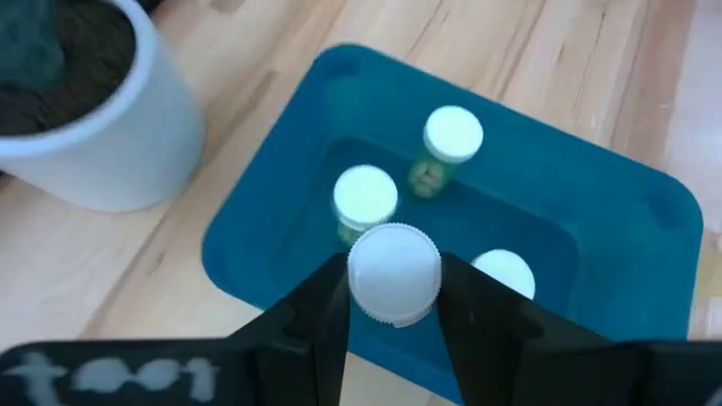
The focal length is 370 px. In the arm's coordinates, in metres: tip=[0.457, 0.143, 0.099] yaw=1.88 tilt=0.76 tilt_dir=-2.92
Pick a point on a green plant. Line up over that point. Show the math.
Green plant: at (29, 45)
Spot straight below the gripper: (397, 270)
Offset right in the picture ≈ -0.140 m
Offset up in the picture ≈ 0.088 m
Picture right, in the arm's axes = (cos(yaw), sin(yaw)) = (cos(1.88), sin(1.88)) = (-0.304, 0.953)
Picture up, in the arm's axes = (-sin(yaw), cos(yaw)) = (-0.953, -0.304)
Move = offset right * picture right + offset up * picture up = -0.140 * (-0.304, 0.953) + 0.088 * (-0.953, -0.304) = (-0.041, -0.160) m
Goal = tip + move = (0.457, 0.143) + (-0.041, -0.160) = (0.416, -0.017) m
Length of the move = sqrt((-0.041)^2 + (-0.160)^2) = 0.165 m
Already lined up (within 0.02 m)? 0.165 >= 0.02, so no
